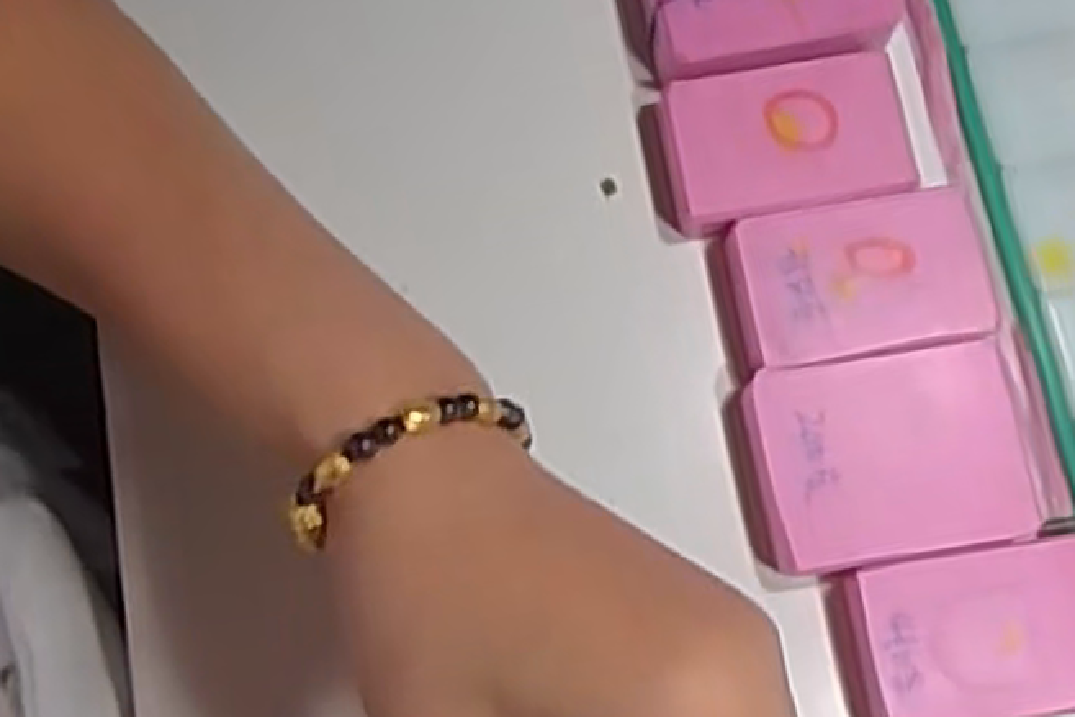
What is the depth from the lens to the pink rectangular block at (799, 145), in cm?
37.4
